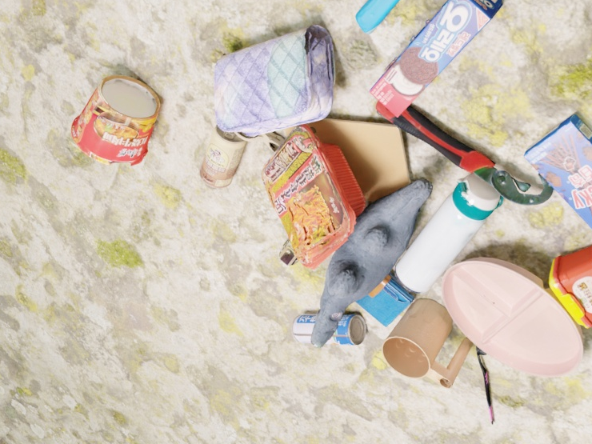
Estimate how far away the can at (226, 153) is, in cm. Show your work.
Edges: (231, 133), (210, 186)
Physical size across the line of sight ~ 9.6 cm
Size in the image = sqrt((231 - 210)**2 + (186 - 133)**2) = 57 px
Focal length ~ 730 px
Depth = focal length * physical size / size in the image = 730 * 9.6 / 57 = 122.9 cm
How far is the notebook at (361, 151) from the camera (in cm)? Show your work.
Edges: (328, 118), (387, 195)
Physical size across the line of sight ~ 15.0 cm
Size in the image = sqrt((387 - 328)**2 + (195 - 118)**2) = 97 px
Depth = focal length * physical size / size in the image = 730 * 15.0 / 97 = 112.9 cm
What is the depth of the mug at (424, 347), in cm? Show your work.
Edges: (396, 323), (461, 368)
Physical size across the line of sight ~ 12.6 cm
Size in the image = sqrt((461 - 396)**2 + (368 - 323)**2) = 79 px
Depth = focal length * physical size / size in the image = 730 * 12.6 / 79 = 116.4 cm
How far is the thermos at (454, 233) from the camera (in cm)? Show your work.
Edges: (488, 183), (404, 286)
Physical size across the line of sight ~ 19.7 cm
Size in the image = sqrt((488 - 404)**2 + (286 - 183)**2) = 133 px
Depth = focal length * physical size / size in the image = 730 * 19.7 / 133 = 108.1 cm
